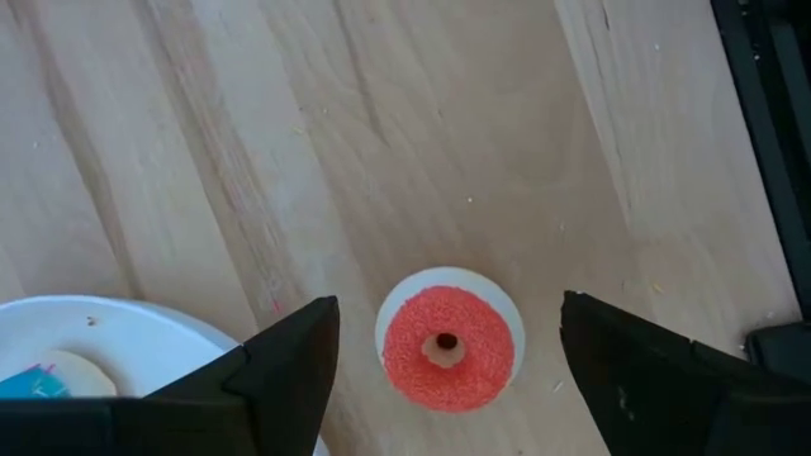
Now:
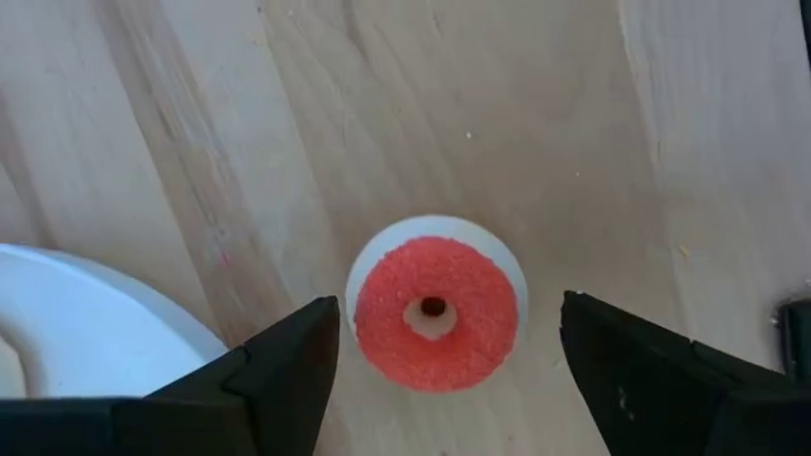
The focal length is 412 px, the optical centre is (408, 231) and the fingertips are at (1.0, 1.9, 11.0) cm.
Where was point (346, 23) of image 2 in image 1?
[368, 116]
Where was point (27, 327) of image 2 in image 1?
[122, 364]
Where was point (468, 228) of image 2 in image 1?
[471, 277]
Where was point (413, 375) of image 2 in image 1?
[431, 398]
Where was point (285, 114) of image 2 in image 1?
[322, 187]
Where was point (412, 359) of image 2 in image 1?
[430, 384]
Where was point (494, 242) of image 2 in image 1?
[493, 288]
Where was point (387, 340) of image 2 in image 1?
[408, 369]
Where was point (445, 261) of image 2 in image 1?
[452, 305]
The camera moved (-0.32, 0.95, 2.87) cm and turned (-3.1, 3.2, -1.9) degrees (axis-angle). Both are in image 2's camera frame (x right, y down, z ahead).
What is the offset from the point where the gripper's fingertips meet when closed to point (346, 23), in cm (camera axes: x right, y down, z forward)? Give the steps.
Match in image 1: (368, 116)
Lens distortion: small
Corrected for the turn = (368, 116) rotated by (3.1, -3.2, 1.9) degrees = (348, 89)
Shift in y = 89 - 23 = 66 px
Pixels from centre = 89 - 231 = -142 px
Depth = (focal length * move down - pixels from centre * move ahead) / shift = (412 * 0.95 - (-142) * 2.87) / 66 = (391.4 - (-407.54)) / 66 = 798.94 / 66 = 12.1 cm
Right of the camera = (x - centre x) * depth / focal length = (346 - 408) * 12.1 / 412 = -1.8 cm
Down from the camera = (y - centre y) * depth / focal length = (23 - 231) * 12.1 / 412 = -6.1 cm
From the fingertips = (right, down, depth) - fingertips = (-1.8, -6.1, 12.1) - (1.0, 1.9, 11.0) = (-2.8, -8.0, 1.1) cm
Between the fingers? no
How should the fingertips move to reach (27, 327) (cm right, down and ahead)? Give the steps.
Match in image 1: (122, 364)
Lens distortion: small
Corrected for the turn = (122, 364) rotated by (3.1, -3.2, 1.9) degrees = (87, 335)
Shift in x = 87 - 27 = 60 px
Pixels from centre = 87 - 408 = -321 px
Depth = (focal length * move right - pixels from centre * move ahead) / shift = (412 * (-0.32) - (-321) * 2.87) / 60 = (-131.84 - (-921.27)) / 60 = 789.43 / 60 = 13.2 cm
Right of the camera ≈ -12.4 cm
Down from the camera ≈ 3.1 cm
From the fingertips = (right, down, depth) - fingertips = (-12.4, 3.1, 13.2) - (1.0, 1.9, 11.0) = (-13.4, 1.2, 2.2) cm
Between the fingers? no
